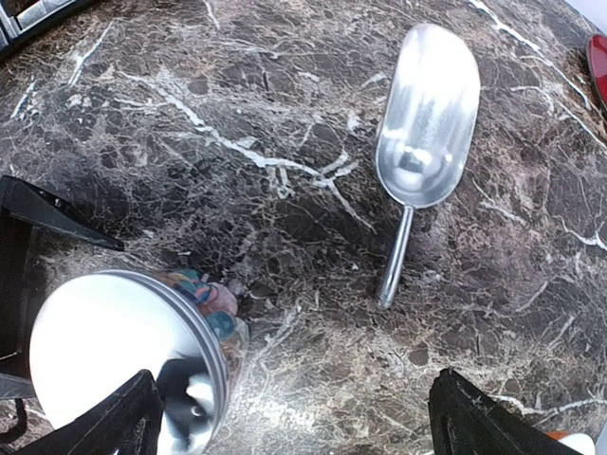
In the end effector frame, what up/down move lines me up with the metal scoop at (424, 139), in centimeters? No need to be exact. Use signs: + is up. 6
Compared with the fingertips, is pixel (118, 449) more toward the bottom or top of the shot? bottom
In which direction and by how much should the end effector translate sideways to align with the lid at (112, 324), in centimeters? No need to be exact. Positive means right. -7
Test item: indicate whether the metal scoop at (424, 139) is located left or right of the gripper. right
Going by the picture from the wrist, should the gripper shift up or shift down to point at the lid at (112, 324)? up
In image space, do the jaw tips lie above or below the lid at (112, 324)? below
